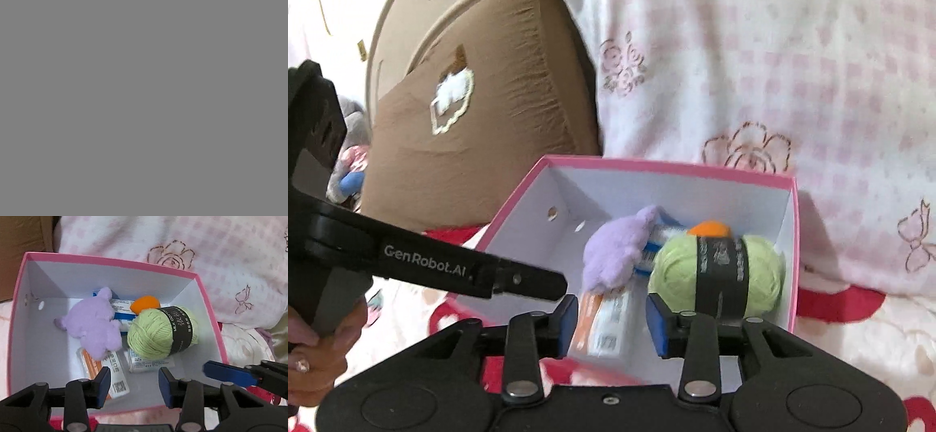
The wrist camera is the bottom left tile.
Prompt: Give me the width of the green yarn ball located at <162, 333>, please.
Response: around 75 mm

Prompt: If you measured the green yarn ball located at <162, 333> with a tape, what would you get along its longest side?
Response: around 109 mm

